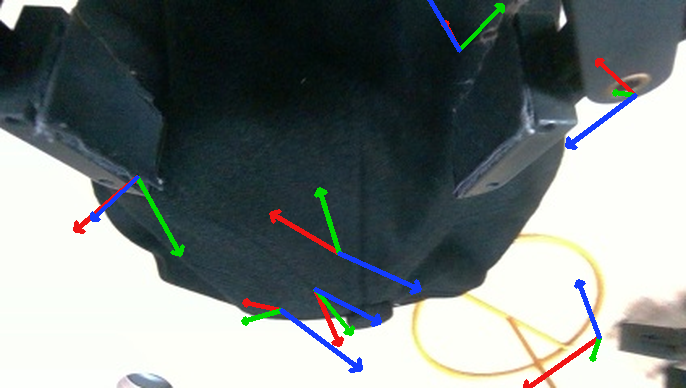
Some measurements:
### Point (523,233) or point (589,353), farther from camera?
point (589,353)

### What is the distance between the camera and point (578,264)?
11.2 inches

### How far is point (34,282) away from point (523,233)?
14.6 inches

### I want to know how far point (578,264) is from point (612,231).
1.4 inches

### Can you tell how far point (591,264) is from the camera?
11.2 inches

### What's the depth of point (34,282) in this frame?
10.4 inches

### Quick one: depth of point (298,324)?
11.7 inches

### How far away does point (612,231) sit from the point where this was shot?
10.7 inches

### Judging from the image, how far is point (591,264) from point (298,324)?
9.7 inches

